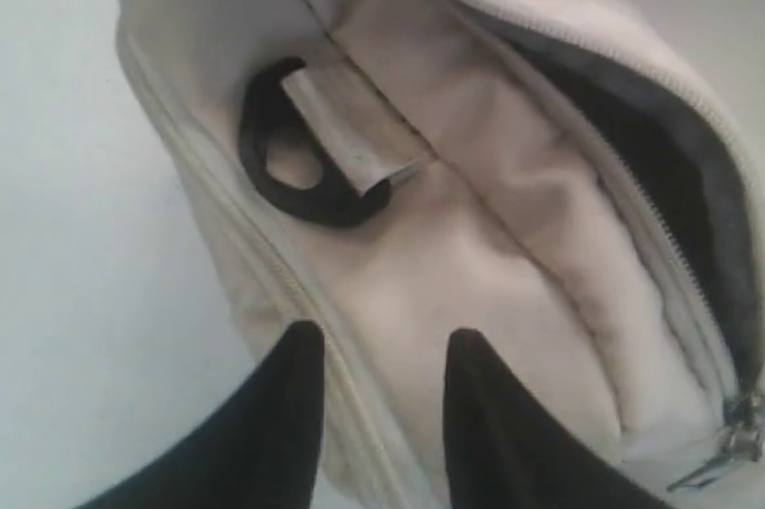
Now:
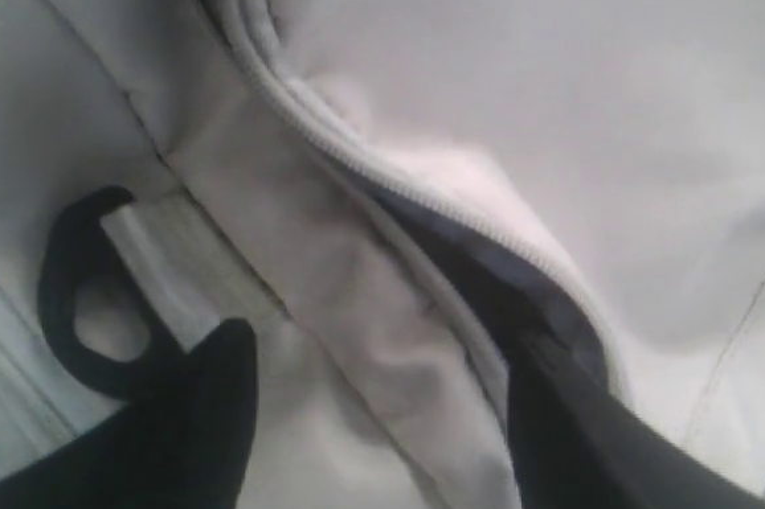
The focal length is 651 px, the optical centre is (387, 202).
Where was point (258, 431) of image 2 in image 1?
[410, 245]
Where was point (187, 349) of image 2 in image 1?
[348, 178]
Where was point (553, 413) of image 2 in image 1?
on the gripper
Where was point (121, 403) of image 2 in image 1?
[303, 221]
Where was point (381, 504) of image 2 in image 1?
[516, 302]
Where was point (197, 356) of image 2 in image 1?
on the gripper
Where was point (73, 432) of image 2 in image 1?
[271, 243]
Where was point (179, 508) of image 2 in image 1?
on the gripper
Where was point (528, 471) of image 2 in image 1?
on the gripper
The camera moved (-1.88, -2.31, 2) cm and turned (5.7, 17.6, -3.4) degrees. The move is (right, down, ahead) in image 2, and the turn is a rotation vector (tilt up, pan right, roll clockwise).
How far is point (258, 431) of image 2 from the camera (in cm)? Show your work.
Match in image 1: (410, 245)
Lens distortion: small
Without the rotation = (410, 245) rotated by (-5.7, -17.6, 3.4) degrees = (200, 309)
Shift in y = 309 − 431 = -122 px
Pixels from centre = 309 − 202 = 107 px
Depth = (focal length × move down − pixels from centre × move ahead) / shift = (651 × (-2.31) − 107 × 2) / (-122) = (-1503.81 − 214) / (-122) = -1717.81 / (-122) = 14.1 cm
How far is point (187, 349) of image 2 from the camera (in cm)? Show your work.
Match in image 1: (348, 178)
Lens distortion: small
Without the rotation = (348, 178) rotated by (-5.7, -17.6, 3.4) degrees = (136, 235)
Shift in y = 235 − 349 = -114 px
Pixels from centre = 235 − 202 = 33 px
Depth = (focal length × move down − pixels from centre × move ahead) / shift = (651 × (-2.31) − 33 × 2) / (-114) = (-1503.81 − 66) / (-114) = -1569.81 / (-114) = 13.8 cm
